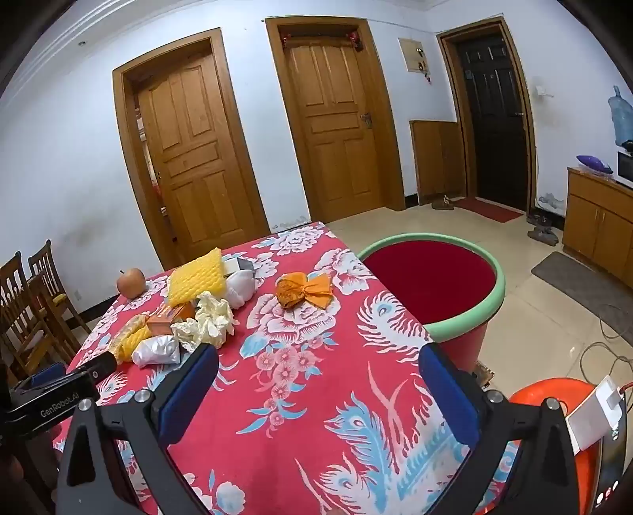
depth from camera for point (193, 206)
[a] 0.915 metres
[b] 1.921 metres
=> [b]
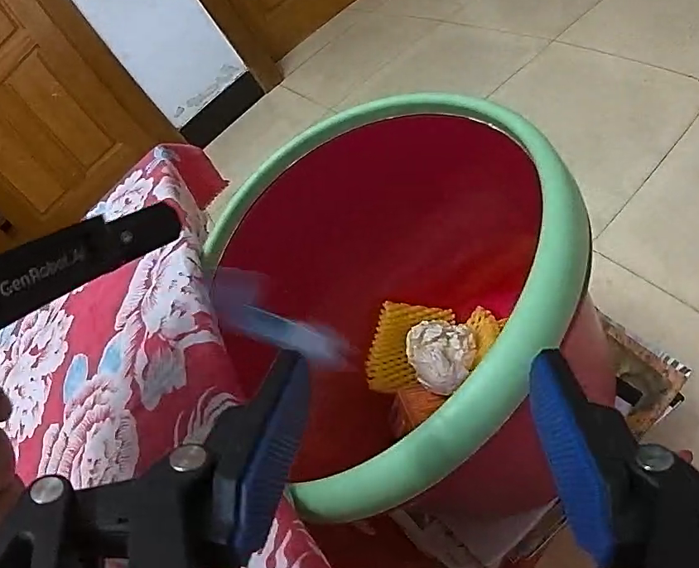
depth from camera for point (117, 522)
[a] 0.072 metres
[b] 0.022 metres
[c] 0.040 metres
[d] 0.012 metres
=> [a]
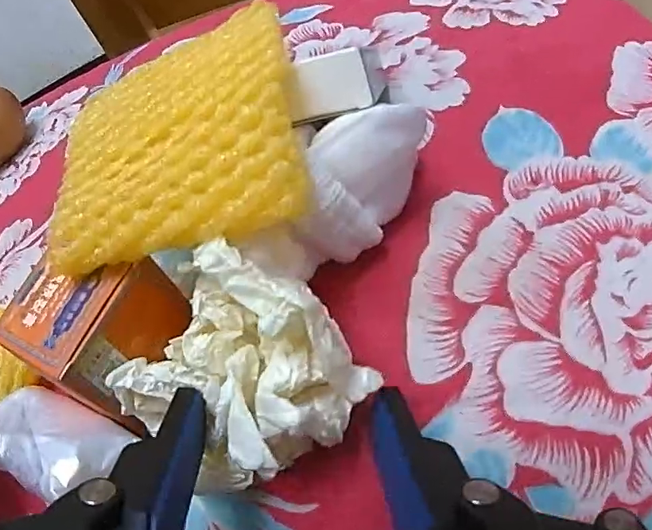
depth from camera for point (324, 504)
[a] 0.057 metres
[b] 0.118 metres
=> [b]
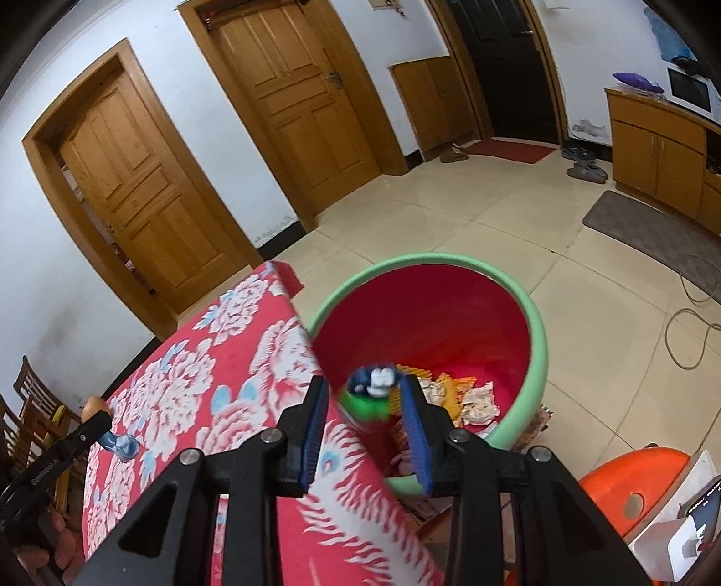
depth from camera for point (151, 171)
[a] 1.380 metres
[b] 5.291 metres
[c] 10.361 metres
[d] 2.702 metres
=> [a]
